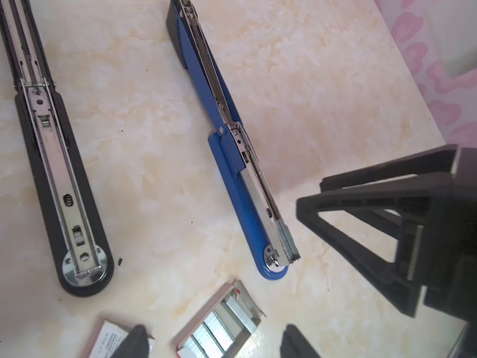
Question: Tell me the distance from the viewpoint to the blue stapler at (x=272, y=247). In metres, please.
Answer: 0.23 metres

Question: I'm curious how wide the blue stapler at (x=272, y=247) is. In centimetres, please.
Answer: 4 centimetres

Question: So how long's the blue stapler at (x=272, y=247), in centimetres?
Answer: 29 centimetres

